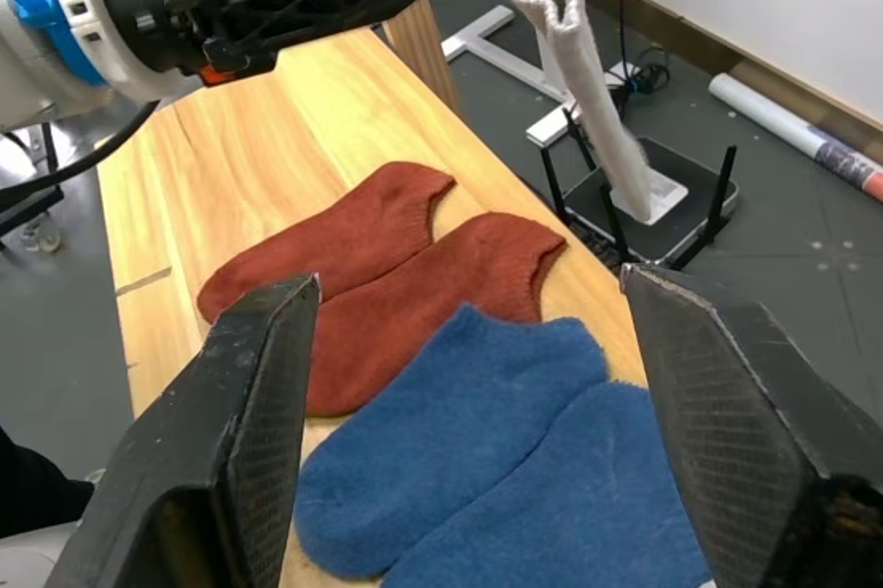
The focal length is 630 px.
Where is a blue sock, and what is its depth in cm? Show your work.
Position in the image: (482, 392)
Endpoints: (313, 559), (557, 320)
Span in pixels = √((557 − 313)² + (559 − 320)²) = 342 px
True span ≈ 16.8 cm
Depth = focal length × true span / span in pixels = 630 × 16.8 / 342 = 30.9 cm
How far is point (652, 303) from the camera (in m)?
0.093
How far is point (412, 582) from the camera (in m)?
0.268
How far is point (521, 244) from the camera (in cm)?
37.9
